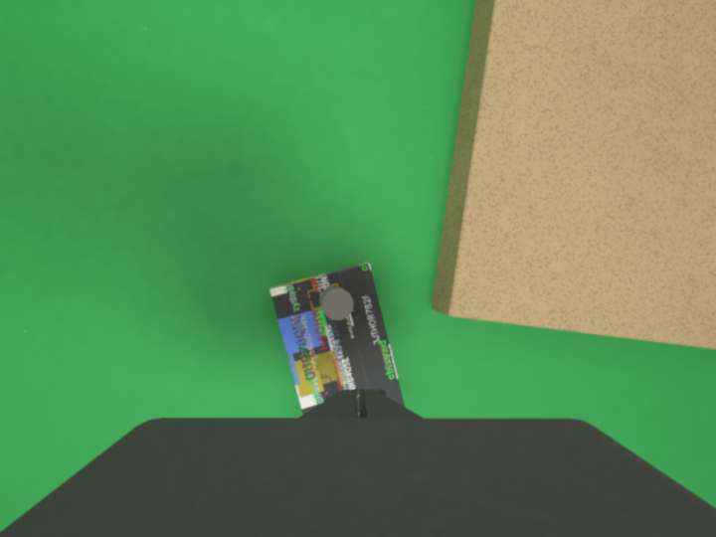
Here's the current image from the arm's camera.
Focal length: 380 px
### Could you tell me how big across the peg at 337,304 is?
approximately 15 millimeters

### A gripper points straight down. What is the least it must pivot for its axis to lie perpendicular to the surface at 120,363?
approximately 0°

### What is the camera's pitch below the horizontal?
approximately 80°

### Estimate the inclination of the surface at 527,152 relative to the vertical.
approximately 90°

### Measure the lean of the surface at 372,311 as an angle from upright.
approximately 90°

